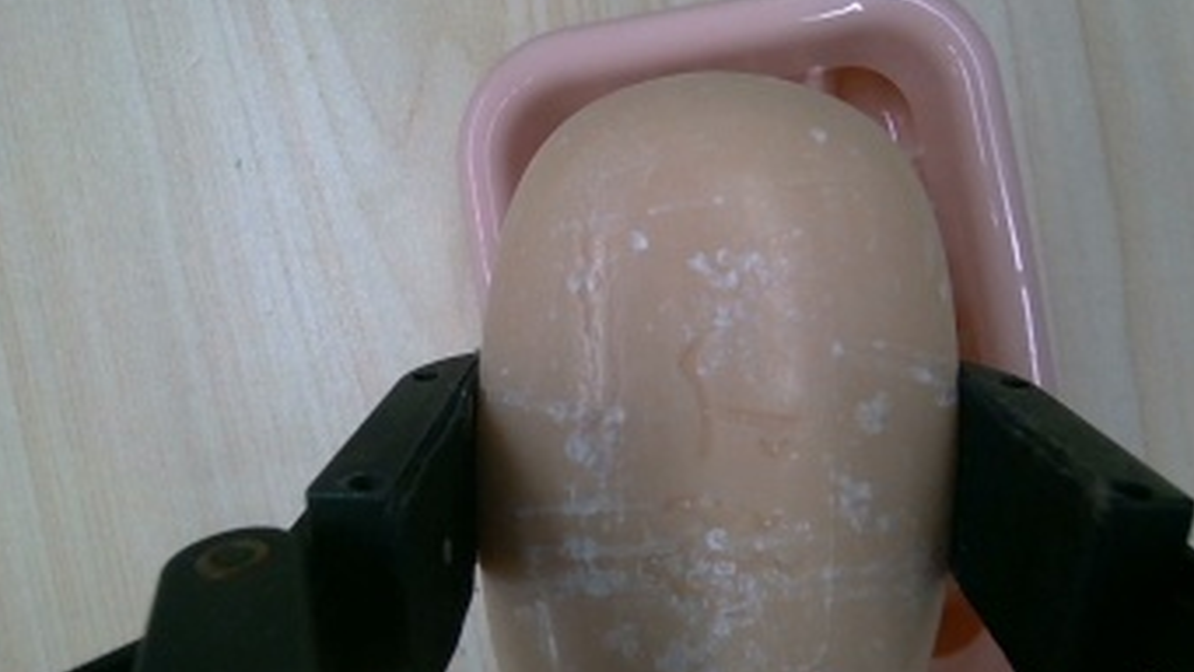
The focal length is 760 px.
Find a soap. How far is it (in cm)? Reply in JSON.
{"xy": [723, 404], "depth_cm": 7.4}
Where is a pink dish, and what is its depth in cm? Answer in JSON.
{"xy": [1017, 225], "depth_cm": 11.8}
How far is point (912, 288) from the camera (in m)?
0.079
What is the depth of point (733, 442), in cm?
7.3
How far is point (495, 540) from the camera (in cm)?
8.3
